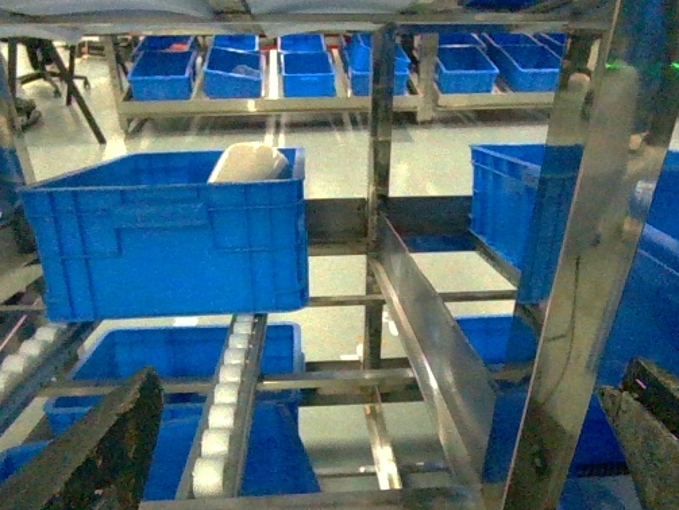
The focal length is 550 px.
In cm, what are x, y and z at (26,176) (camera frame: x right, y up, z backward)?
(-53.9, 13.6, -94.5)

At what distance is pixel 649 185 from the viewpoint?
0.238 metres

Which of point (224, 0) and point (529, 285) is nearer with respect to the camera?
point (529, 285)

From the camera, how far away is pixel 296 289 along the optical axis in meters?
0.652

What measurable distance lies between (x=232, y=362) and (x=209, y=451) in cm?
13.8

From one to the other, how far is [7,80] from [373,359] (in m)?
0.851

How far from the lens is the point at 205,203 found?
1.987 feet

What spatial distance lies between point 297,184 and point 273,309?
0.502ft

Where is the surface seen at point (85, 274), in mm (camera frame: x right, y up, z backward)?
(-287, -23, -621)

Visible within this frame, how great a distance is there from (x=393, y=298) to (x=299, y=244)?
213 mm

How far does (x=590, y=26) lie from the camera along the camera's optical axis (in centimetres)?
21.8

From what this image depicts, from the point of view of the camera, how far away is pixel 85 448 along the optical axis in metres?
0.075

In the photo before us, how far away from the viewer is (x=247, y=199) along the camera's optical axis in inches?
23.95

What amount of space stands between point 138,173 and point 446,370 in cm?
67.6

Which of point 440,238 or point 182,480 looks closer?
point 182,480

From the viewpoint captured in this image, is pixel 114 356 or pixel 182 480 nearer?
pixel 182 480

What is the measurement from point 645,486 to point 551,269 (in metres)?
0.177

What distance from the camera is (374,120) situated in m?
0.953

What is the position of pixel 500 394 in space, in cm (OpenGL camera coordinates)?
(10.0, -8.7, -33.6)

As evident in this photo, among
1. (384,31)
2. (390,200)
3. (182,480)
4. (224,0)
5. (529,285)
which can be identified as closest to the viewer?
(529,285)

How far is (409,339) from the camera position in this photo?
2.256ft

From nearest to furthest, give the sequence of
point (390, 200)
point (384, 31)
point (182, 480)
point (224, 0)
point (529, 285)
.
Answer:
point (529, 285) → point (182, 480) → point (224, 0) → point (384, 31) → point (390, 200)

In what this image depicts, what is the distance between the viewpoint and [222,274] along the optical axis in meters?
0.636
